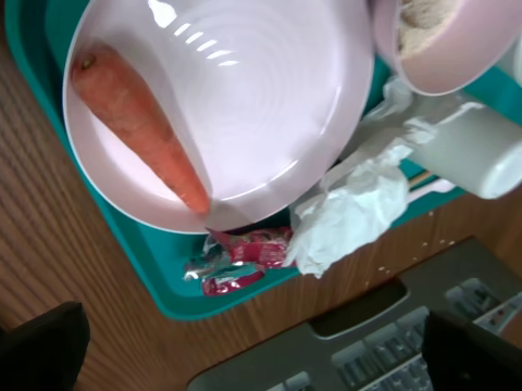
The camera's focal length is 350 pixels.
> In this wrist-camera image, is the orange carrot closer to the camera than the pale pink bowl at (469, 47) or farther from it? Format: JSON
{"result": "closer"}
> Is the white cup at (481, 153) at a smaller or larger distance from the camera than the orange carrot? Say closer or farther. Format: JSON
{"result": "farther"}
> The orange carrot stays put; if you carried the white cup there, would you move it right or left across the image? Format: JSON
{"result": "left"}
